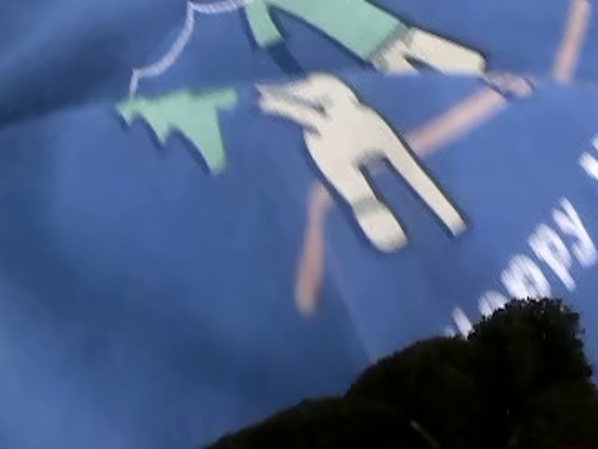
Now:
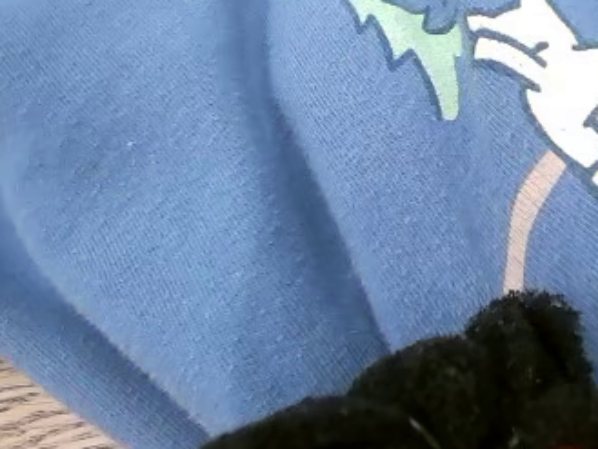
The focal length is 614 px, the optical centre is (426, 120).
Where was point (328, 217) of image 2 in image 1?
hidden
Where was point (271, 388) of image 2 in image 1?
out of view
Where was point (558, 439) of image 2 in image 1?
on the gripper
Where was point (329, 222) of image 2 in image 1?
hidden
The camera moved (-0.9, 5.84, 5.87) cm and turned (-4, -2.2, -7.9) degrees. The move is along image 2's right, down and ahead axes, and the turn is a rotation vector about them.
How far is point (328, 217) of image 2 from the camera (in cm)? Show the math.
Match in image 1: hidden, so can't triangulate
Depth by eye ≈ 14.3 cm
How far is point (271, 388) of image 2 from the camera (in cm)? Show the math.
Match in image 1: out of view, so can't triangulate
Depth by eye ≈ 12.1 cm
